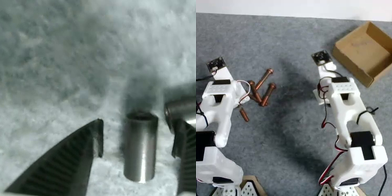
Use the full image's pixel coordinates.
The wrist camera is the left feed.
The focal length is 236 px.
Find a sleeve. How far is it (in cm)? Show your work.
Location: (140, 148)
Edge pixels: (137, 182), (142, 113)
Size in the image = √((142 - 137)² + (182 - 113)²) = 69 px
Actual size ≈ 3.2 cm
Depth = focal length × actual size / size in the image = 236 × 3.2 / 69 = 10.9 cm
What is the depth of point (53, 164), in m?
0.088
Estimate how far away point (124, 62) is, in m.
0.114
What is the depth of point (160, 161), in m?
0.125
